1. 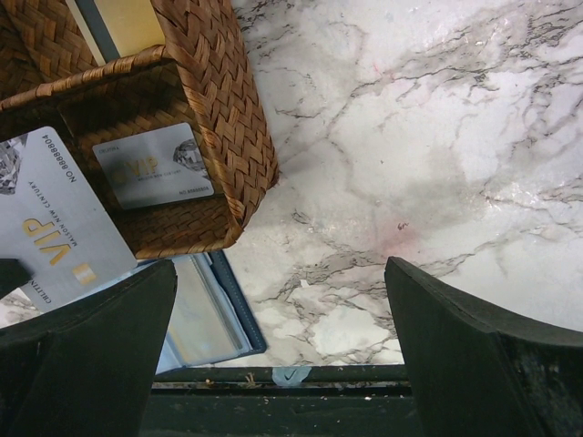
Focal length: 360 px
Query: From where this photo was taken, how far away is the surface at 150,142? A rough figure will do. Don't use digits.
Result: twenty-five centimetres
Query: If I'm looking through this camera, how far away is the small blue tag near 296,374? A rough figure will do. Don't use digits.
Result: thirty-one centimetres
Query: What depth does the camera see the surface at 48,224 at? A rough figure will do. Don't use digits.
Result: seventeen centimetres
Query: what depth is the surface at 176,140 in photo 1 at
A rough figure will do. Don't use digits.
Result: twenty-five centimetres
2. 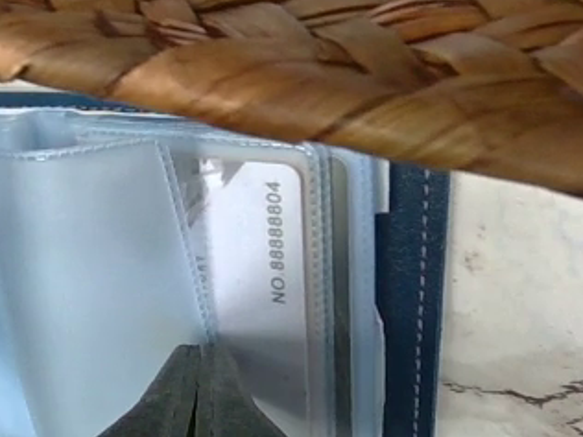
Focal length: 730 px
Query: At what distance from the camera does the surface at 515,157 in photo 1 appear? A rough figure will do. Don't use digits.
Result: twenty-one centimetres
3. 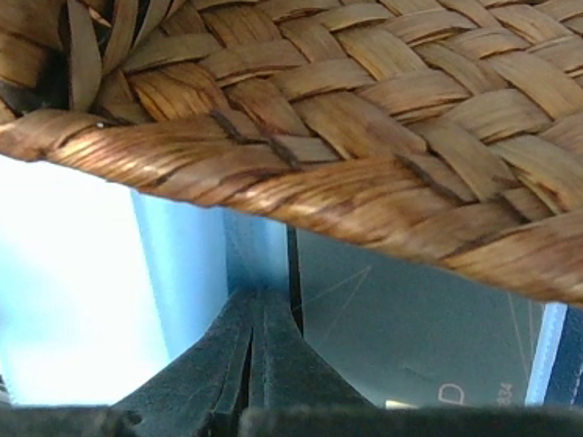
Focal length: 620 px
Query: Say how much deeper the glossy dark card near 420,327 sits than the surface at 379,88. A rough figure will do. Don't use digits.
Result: seven centimetres
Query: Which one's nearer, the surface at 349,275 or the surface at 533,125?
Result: the surface at 533,125
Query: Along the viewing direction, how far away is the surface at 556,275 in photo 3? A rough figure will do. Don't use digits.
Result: five centimetres
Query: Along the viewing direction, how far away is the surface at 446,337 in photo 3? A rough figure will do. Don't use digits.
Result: fourteen centimetres
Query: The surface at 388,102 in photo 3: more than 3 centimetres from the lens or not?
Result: yes
